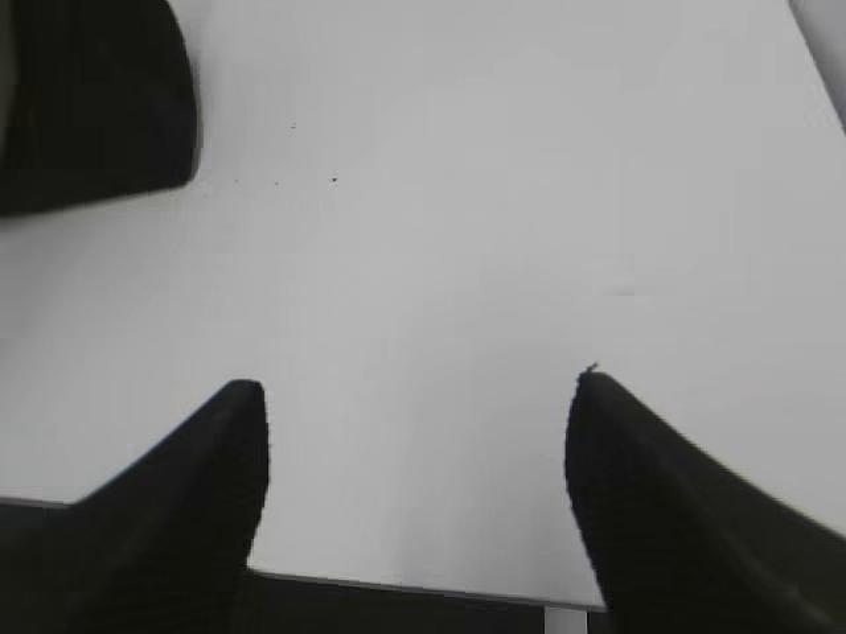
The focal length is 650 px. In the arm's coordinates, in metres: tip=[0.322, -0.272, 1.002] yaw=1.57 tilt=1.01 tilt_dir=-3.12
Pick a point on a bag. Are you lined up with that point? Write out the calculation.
Bag: at (79, 107)
Going straight down, the gripper lands at: (429, 614)
Error right in the image ≈ -0.212 m
Error up in the image ≈ 0.280 m
Image right, in the arm's axes = (cos(yaw), sin(yaw)) = (cos(1.57), sin(1.57)) = (0.001, 1.000)
Image up, in the arm's axes = (-sin(yaw), cos(yaw)) = (-1.000, 0.001)
Move = error right × image right + error up × image up = -0.212 × (0.001, 1.000) + 0.280 × (-1.000, 0.001) = (-0.280, -0.212) m
Target = tip + move = (0.322, -0.272) + (-0.280, -0.212) = (0.042, -0.484) m
Length of the move = √((-0.280)² + (-0.212)²) = 0.351 m
Lined up (within 0.02 m)? 0.351 ≥ 0.02, so no
